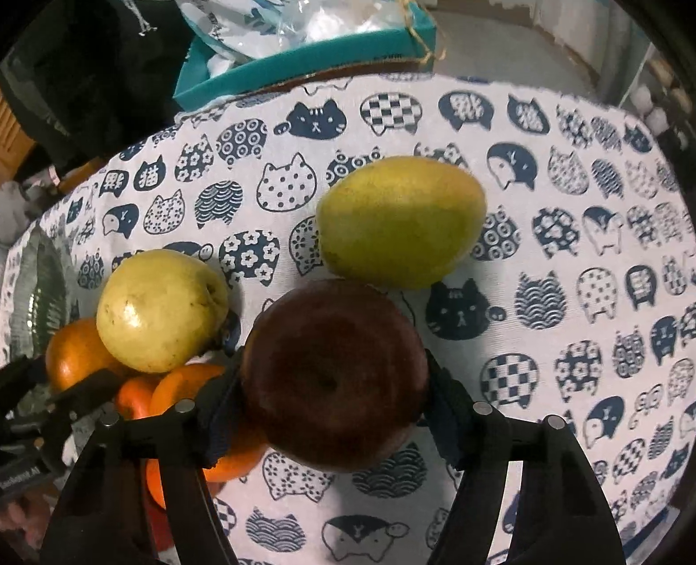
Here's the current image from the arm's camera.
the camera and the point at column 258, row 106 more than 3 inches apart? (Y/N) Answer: Y
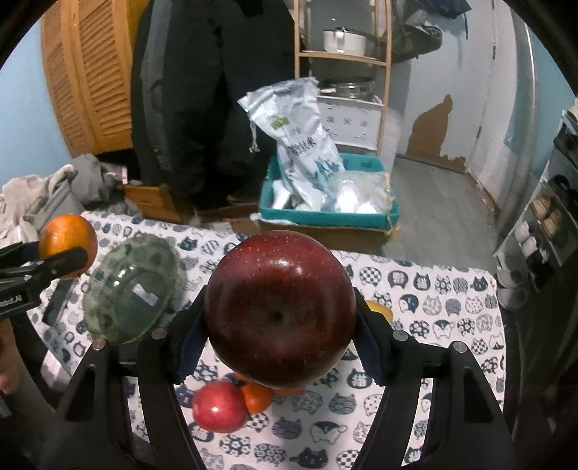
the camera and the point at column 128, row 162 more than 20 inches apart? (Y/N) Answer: Y
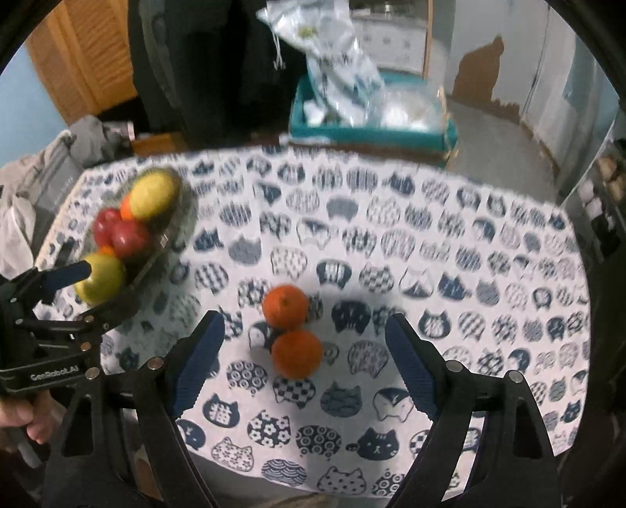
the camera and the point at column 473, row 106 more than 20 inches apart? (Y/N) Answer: Y
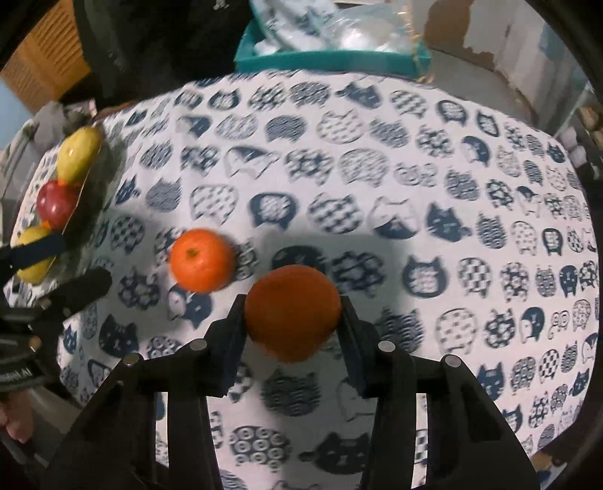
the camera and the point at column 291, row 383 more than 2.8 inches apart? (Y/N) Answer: Y
